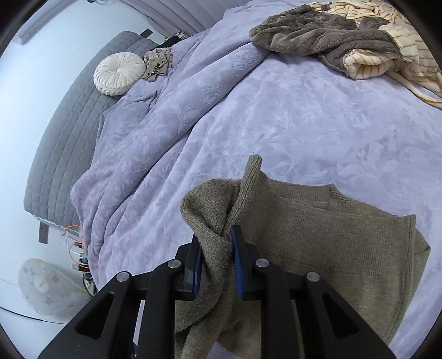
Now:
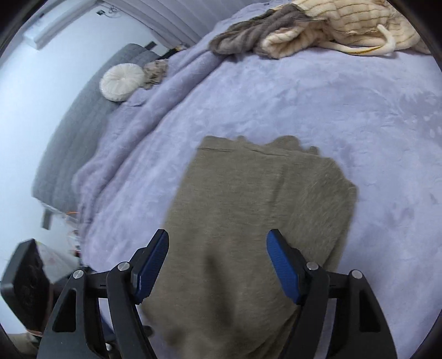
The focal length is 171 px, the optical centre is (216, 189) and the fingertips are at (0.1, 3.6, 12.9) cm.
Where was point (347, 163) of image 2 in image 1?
[427, 226]
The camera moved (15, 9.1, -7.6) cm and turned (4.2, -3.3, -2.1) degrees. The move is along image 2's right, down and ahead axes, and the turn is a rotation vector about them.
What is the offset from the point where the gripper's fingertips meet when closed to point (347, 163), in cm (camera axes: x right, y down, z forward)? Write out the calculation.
Match in image 1: (427, 226)
Lens distortion: too large to triangulate
Depth ~ 13.2 cm
Right of the camera ~ 13.2 cm
Down from the camera ~ -2.6 cm
Offset = (right, down, depth) - fingertips = (13.2, -2.6, 13.2) - (0.1, 3.6, 12.9) = (13.1, -6.2, 0.3) cm
Is that point where the fingertips would close? no
